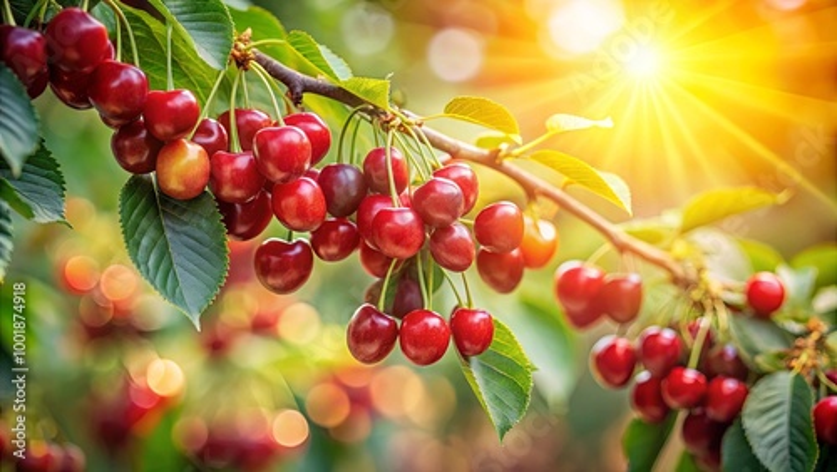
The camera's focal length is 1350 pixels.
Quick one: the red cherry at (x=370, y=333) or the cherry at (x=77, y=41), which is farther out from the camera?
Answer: The red cherry
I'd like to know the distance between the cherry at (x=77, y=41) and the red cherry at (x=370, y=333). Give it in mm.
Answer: 160 mm
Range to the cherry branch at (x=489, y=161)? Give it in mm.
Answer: 594 mm
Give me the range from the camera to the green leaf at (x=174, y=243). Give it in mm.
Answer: 501 mm
